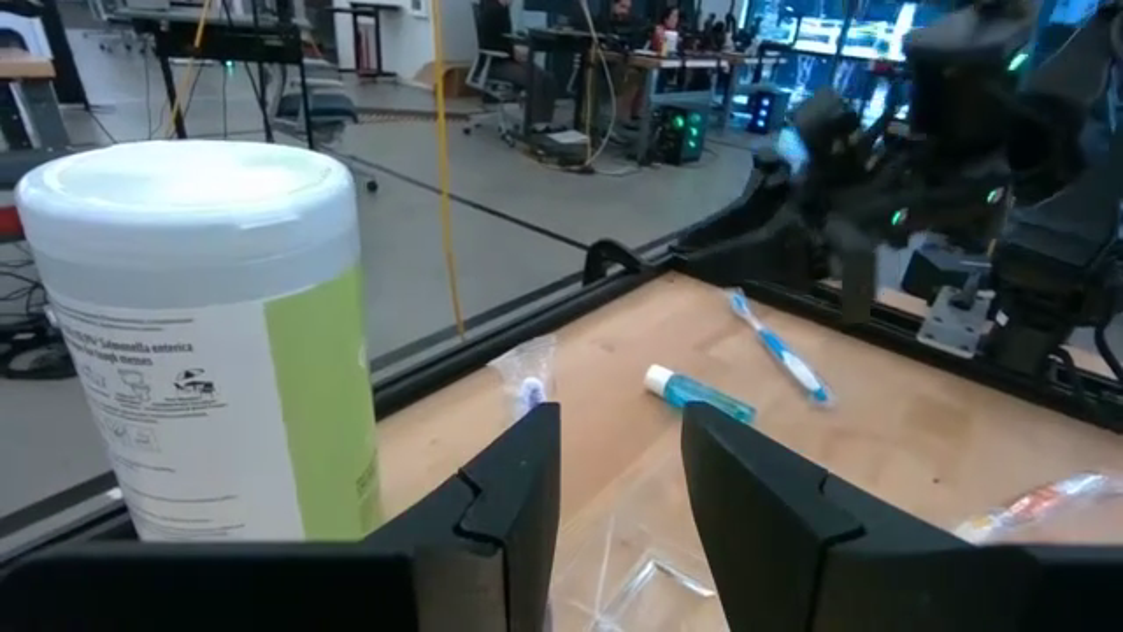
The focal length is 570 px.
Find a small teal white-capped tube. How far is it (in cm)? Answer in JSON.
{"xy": [679, 388], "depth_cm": 45.9}
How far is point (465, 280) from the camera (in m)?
2.688
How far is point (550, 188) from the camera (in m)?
4.111
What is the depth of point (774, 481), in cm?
7.2
